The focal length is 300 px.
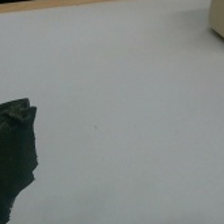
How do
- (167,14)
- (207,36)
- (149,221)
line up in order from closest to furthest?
(149,221) → (207,36) → (167,14)

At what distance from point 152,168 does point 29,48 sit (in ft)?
0.663

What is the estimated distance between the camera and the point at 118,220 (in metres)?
0.161

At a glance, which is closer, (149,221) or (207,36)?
(149,221)

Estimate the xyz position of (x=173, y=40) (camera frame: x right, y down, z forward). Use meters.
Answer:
(0.067, -0.079, 0.314)

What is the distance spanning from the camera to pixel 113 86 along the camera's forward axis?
0.840 feet

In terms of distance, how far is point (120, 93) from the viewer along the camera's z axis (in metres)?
0.248

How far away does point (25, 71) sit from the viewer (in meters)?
0.284

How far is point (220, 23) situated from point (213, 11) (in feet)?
0.056

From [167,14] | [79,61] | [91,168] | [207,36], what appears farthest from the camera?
[167,14]

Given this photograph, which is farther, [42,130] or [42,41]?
[42,41]

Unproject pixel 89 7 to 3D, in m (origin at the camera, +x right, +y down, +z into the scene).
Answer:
(-0.030, -0.142, 0.401)

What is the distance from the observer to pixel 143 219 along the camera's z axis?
0.526ft

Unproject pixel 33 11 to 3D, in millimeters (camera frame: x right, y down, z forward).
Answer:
(-101, -132, 397)

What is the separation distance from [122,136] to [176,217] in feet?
0.229

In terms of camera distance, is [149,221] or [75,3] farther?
[75,3]

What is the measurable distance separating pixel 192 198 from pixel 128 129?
0.228 feet

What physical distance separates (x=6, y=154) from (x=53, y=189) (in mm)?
109

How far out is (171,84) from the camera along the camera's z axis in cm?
25.1

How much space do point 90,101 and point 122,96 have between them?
0.087 feet

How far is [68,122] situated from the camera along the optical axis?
224mm

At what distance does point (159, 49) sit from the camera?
300mm

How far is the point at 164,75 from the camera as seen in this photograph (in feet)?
0.862
